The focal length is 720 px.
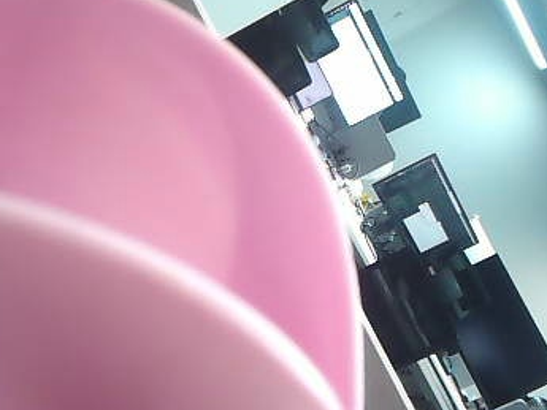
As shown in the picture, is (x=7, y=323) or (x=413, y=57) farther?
(x=413, y=57)

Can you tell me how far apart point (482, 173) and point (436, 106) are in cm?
55.3

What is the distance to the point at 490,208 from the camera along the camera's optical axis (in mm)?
4727

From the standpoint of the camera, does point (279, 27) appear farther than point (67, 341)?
Yes

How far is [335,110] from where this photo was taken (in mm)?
3501

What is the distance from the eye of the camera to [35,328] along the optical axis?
7.8 centimetres

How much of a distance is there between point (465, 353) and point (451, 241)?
0.55 m

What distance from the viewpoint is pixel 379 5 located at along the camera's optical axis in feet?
16.52

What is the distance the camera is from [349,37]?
131.01 inches

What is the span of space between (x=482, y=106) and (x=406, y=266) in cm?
184.6

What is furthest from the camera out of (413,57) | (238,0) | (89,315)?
(413,57)

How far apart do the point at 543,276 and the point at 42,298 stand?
16.131ft

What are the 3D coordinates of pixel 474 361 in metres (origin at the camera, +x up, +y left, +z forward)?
(-0.766, -0.983, 3.504)

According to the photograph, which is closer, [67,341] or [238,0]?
[67,341]

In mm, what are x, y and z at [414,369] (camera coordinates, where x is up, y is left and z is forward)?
(-797, -683, 3488)

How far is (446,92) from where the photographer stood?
488.5cm

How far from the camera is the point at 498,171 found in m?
4.76

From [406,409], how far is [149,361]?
470 mm

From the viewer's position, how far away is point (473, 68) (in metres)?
4.90

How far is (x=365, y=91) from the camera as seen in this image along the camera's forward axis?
3.47 meters

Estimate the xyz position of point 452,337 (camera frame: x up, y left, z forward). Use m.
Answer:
(-0.640, -0.861, 3.447)

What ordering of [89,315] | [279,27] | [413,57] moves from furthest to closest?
[413,57]
[279,27]
[89,315]
